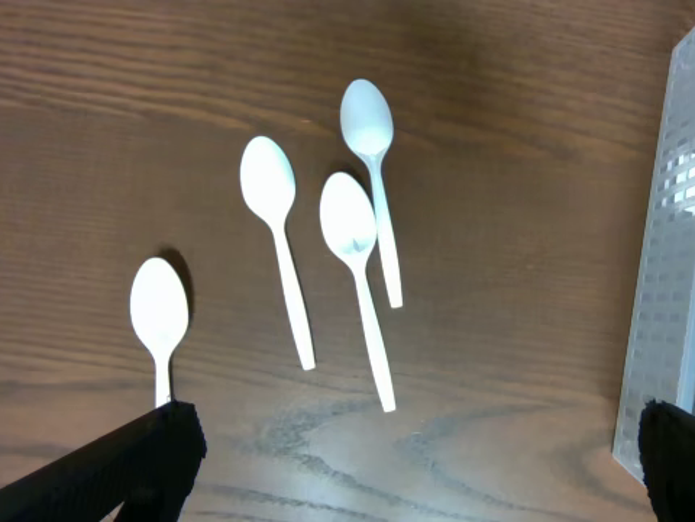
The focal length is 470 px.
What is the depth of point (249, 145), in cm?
33.5
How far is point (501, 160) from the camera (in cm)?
35.0
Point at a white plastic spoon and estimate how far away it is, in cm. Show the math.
Position in the image: (368, 129)
Endpoints: (357, 80), (402, 303)
Span in the image = sqrt((402 - 357)**2 + (303 - 80)**2) = 227 px
Real span ~ 16.6 cm
Depth = focal length * real span / span in the image = 470 * 16.6 / 227 = 34.4 cm
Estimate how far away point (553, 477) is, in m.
0.333
